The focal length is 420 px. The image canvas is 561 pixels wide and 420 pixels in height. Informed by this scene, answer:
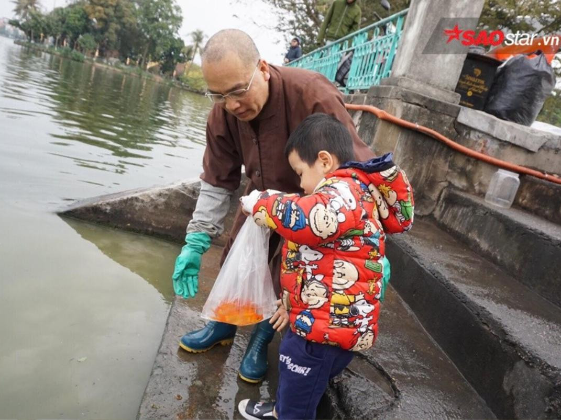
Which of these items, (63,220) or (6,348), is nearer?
(6,348)

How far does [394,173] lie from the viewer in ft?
4.85

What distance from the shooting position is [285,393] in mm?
1531

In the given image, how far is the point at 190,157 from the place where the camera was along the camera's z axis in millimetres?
7807

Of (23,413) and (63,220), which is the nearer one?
(23,413)

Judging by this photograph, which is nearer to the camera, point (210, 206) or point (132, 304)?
point (210, 206)

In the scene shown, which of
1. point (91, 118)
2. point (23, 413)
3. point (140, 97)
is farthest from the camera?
point (140, 97)

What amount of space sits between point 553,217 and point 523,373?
1.86 m

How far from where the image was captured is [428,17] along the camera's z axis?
3571 mm

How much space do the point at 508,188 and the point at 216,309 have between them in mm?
2743

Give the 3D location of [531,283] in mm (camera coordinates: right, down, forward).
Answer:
(1438, 419, 2393)

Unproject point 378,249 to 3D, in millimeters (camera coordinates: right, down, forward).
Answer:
(352, 143, 1508)

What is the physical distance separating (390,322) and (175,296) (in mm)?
1282

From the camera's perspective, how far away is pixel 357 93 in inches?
193

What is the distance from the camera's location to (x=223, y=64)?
5.22 ft

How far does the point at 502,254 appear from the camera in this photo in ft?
8.76

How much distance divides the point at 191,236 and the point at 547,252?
6.35 feet

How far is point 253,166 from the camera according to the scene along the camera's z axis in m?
2.03

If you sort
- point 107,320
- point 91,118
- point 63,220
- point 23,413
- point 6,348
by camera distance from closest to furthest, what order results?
point 23,413
point 6,348
point 107,320
point 63,220
point 91,118

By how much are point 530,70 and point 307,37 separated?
1705 cm

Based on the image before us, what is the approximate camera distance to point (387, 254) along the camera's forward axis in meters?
3.07

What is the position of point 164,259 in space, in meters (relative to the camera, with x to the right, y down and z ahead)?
(-0.94, 0.40, 3.42)

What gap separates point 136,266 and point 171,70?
2539 inches
